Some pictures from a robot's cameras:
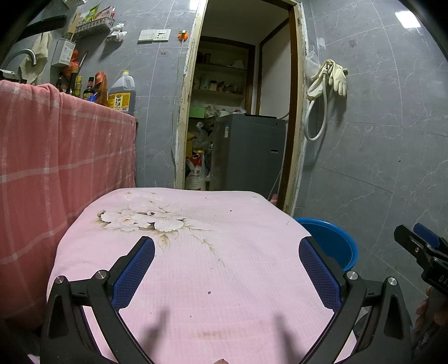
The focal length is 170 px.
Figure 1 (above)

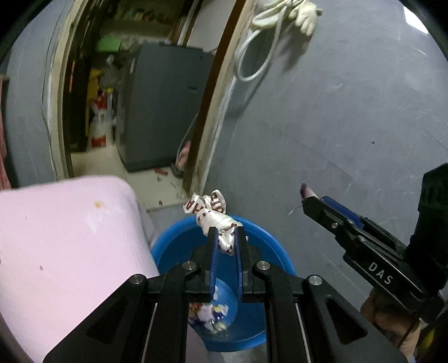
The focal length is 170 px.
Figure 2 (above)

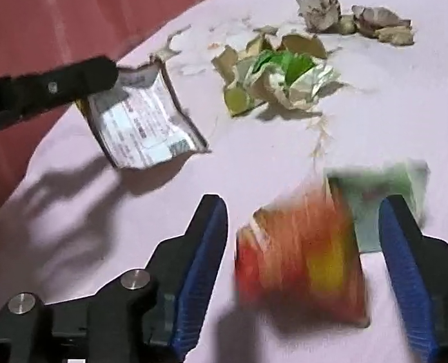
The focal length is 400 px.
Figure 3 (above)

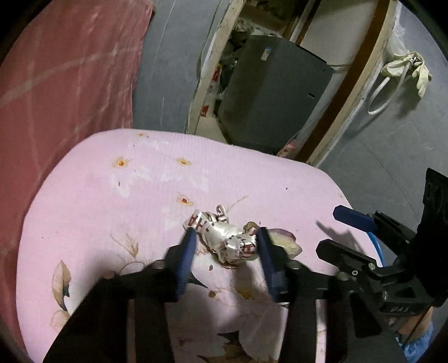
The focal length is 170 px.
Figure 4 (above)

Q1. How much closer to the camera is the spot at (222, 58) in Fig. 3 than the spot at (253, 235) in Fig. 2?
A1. 0.14 m

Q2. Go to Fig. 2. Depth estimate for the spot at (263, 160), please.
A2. 0.75 m

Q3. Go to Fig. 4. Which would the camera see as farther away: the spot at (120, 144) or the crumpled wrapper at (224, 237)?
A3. The spot at (120, 144)

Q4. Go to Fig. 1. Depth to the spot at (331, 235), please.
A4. 0.49 m

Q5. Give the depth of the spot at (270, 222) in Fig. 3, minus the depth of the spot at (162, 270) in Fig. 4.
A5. 0.05 m

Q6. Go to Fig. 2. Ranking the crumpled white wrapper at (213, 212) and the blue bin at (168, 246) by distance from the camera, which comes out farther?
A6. The blue bin

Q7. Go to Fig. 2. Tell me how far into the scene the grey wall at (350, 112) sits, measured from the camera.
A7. 0.41 m

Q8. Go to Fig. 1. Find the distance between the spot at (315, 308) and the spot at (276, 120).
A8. 1.41 m

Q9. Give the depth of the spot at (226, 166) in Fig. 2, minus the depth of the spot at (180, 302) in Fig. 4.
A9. 0.85 m

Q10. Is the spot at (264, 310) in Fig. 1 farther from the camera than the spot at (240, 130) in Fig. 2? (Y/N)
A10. N

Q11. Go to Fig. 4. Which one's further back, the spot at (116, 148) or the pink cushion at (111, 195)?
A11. The spot at (116, 148)

